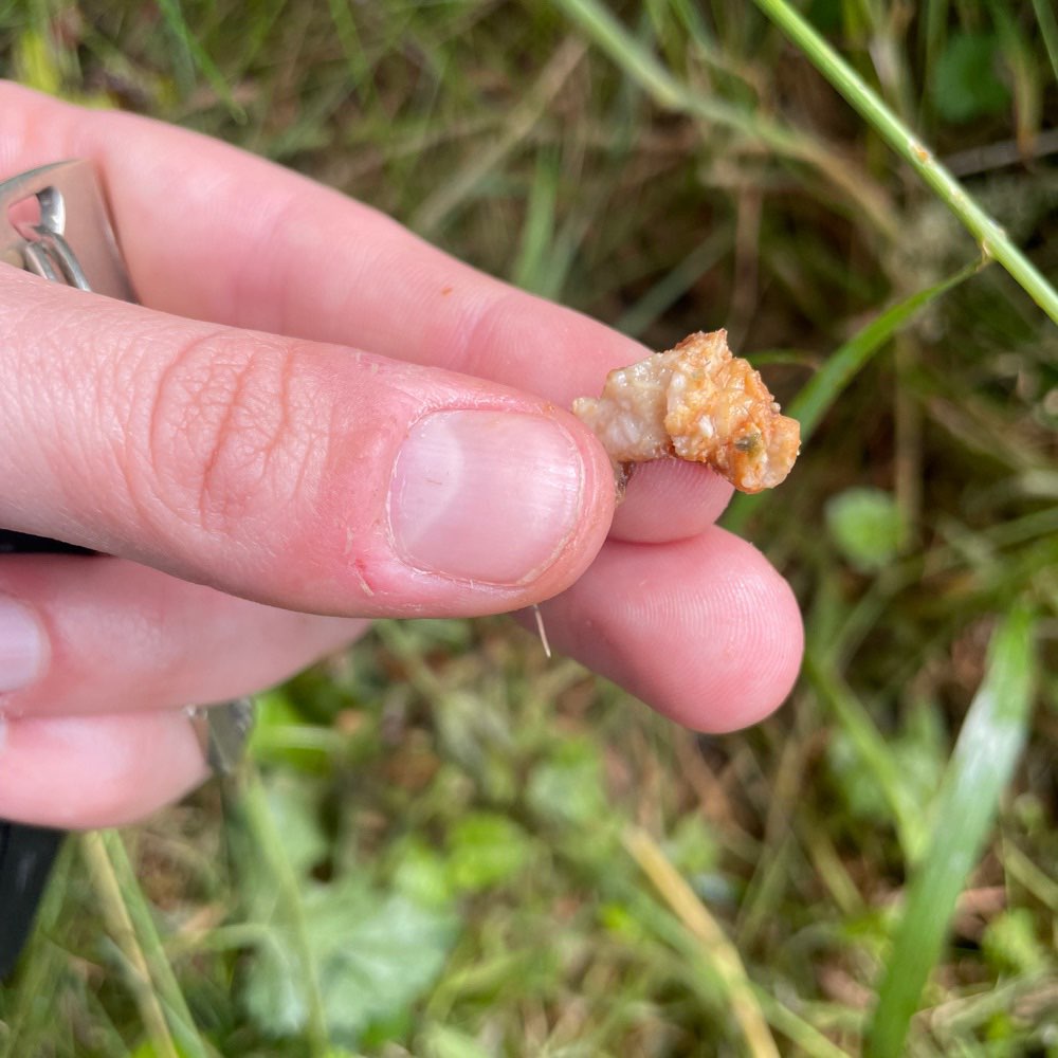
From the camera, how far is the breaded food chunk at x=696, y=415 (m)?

0.110 m.

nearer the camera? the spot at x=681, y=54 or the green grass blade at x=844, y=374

I'd say the green grass blade at x=844, y=374.

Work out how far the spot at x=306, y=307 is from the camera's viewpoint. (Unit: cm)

Roughly 14.5 cm.

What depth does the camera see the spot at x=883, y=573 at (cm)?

It's roughly 17.3 cm from the lens.

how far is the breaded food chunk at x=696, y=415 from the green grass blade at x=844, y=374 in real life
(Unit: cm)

It comes to 2.4 cm.

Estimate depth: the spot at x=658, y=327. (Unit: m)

0.183 m or so.

